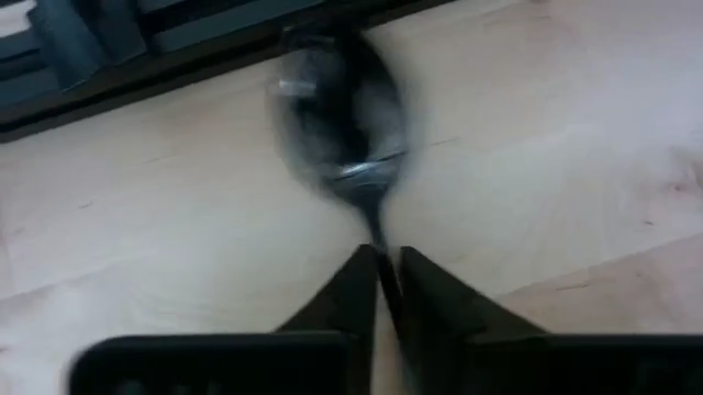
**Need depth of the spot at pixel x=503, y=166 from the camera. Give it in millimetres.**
109mm

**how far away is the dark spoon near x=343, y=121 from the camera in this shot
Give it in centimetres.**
10.1cm

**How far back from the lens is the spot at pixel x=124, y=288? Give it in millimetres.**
111mm

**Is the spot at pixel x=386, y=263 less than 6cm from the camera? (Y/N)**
N

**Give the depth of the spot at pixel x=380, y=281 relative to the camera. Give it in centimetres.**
10.8cm

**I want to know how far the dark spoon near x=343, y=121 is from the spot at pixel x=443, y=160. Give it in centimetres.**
3.3cm

